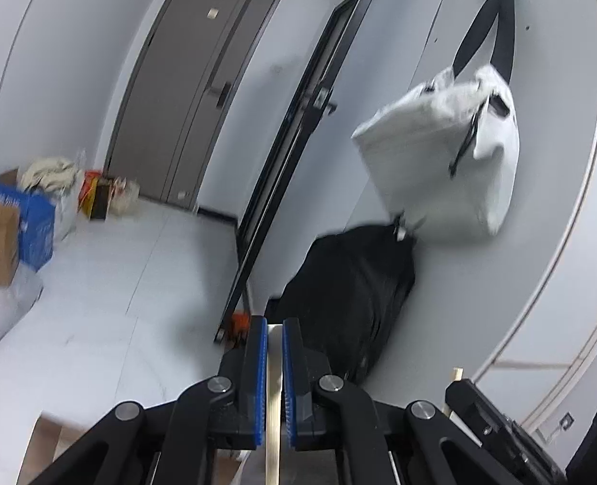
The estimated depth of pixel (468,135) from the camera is 26.3 cm.
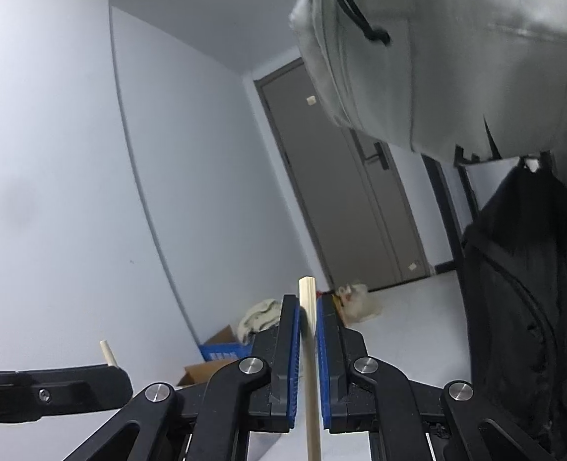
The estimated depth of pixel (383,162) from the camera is 205.4 cm.
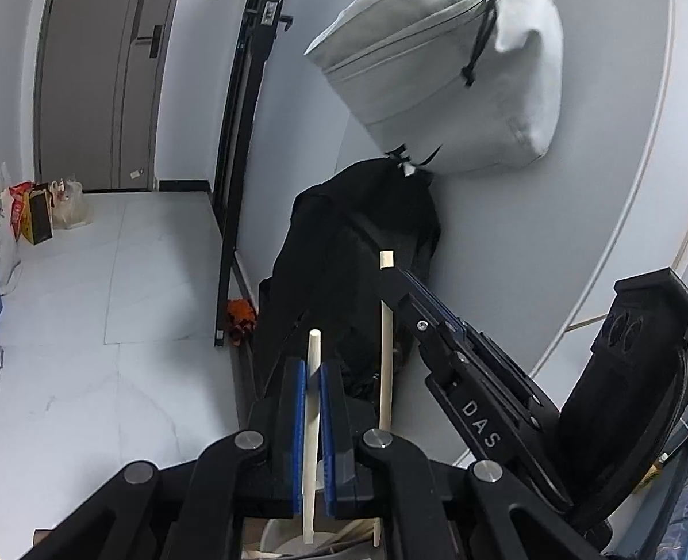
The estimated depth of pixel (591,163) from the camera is 25.7 cm.
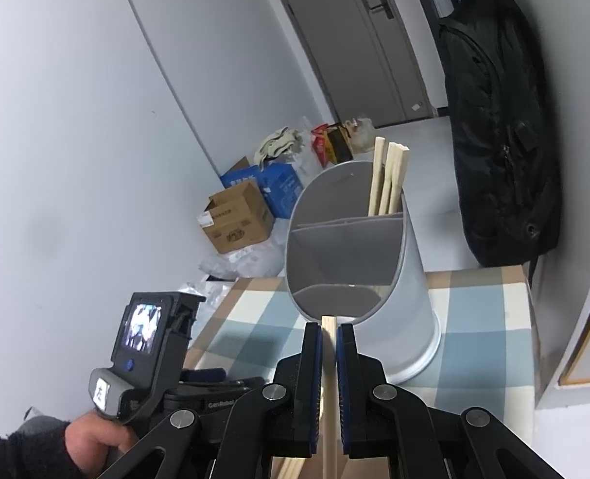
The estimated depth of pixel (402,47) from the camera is 175.0 cm.
